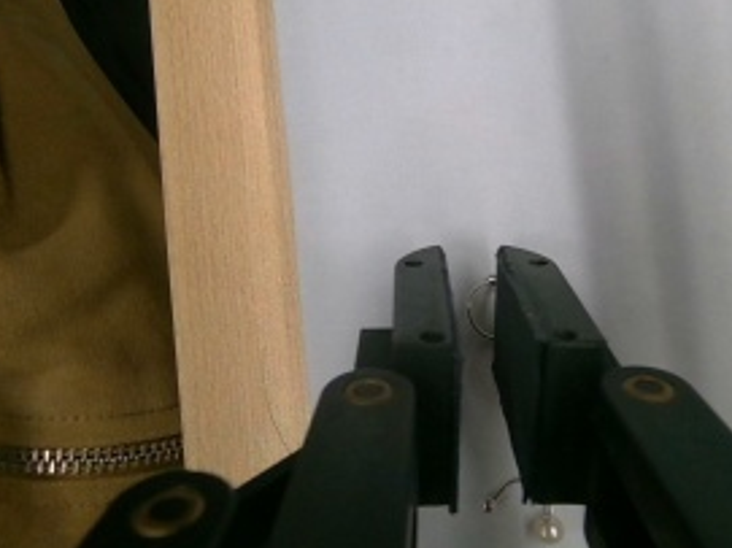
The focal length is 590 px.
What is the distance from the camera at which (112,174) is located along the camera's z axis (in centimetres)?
17.8

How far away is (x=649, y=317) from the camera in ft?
0.36

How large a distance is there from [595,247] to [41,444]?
13.7cm

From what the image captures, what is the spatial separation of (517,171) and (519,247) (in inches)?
0.60

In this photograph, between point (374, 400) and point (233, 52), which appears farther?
point (233, 52)

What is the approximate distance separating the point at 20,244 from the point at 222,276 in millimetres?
49

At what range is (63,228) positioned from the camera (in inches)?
6.19

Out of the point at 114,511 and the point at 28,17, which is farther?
the point at 28,17

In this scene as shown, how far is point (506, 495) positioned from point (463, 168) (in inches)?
2.59

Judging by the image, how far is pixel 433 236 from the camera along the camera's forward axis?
0.389 ft

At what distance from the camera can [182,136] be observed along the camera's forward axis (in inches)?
5.80

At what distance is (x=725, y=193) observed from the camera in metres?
0.11

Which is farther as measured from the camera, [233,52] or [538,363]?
[233,52]

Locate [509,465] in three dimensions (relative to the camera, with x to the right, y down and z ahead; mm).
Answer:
(28, 38, 115)

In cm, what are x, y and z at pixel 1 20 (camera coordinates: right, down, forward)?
(-10.9, -7.6, 18.3)

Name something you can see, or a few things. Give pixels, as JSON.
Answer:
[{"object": "thin wire earring", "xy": [482, 309]}]

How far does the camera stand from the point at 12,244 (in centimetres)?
14.7

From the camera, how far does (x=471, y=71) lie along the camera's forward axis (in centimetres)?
11.7
